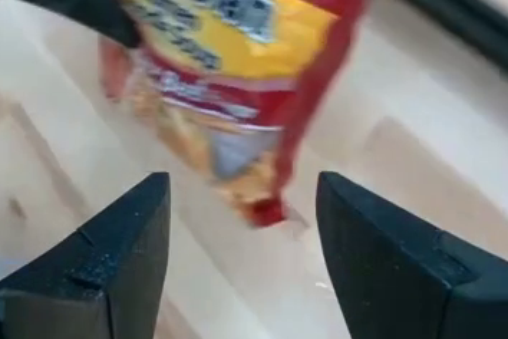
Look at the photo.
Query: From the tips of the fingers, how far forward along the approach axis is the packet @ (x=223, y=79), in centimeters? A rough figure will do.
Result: Approx. 7 cm.
